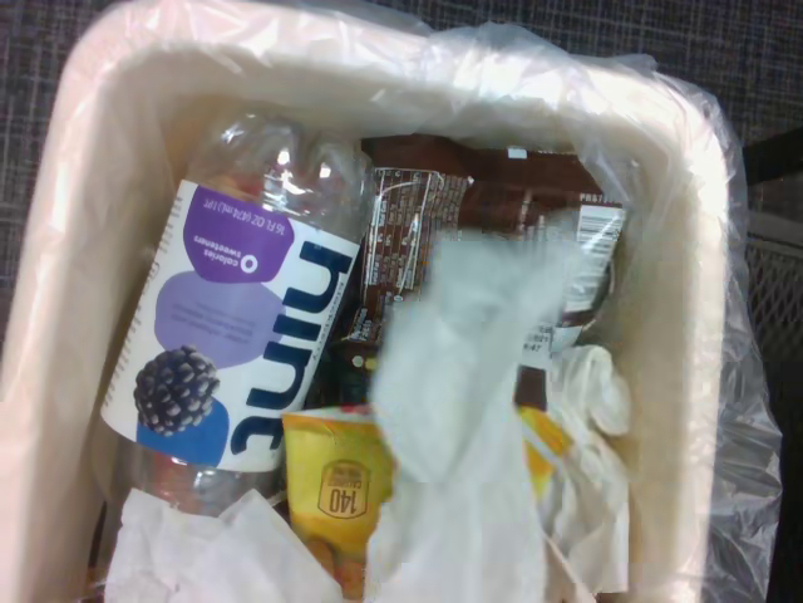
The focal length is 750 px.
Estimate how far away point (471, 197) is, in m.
0.298
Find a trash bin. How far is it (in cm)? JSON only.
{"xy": [157, 68], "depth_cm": 24.6}
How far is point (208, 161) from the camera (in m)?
0.269
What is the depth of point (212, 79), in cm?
25.4
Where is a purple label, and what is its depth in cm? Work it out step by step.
Location: (239, 241)
Opposite edges: (185, 226), (282, 260)
Size in pixels = √((282 - 185)² + (260 - 226)²) = 103 px
Physical size ≈ 3.5 cm
Distance = focal length × physical size / size in pixels = 750 × 3.5 / 103 = 25.5 cm
